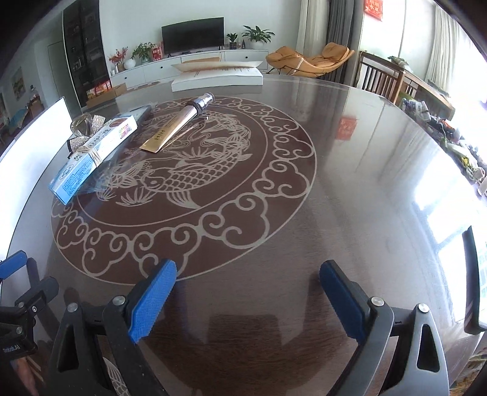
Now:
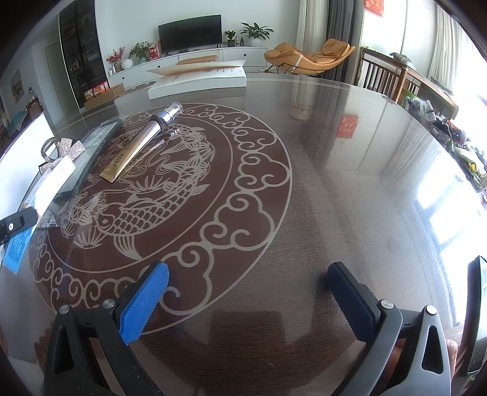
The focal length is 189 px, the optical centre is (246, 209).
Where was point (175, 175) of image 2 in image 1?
[220, 147]
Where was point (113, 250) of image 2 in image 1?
[168, 203]
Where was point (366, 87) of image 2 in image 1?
[364, 89]
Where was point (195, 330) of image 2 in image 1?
[259, 259]
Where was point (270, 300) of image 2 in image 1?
[315, 233]
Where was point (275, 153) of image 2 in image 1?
[299, 135]
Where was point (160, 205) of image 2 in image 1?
[211, 167]
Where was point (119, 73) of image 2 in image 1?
[122, 73]
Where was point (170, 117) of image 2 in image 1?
[204, 104]
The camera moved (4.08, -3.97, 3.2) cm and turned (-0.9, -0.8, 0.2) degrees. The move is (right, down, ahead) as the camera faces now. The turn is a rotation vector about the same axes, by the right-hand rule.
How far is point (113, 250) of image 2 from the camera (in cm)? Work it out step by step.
Same point in image 1: (168, 203)
Lens distortion: too large to triangulate
Depth ≈ 12.1 cm
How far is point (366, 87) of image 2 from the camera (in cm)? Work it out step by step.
Same point in image 1: (364, 89)
Lens distortion: too large to triangulate
Depth ≈ 149.6 cm
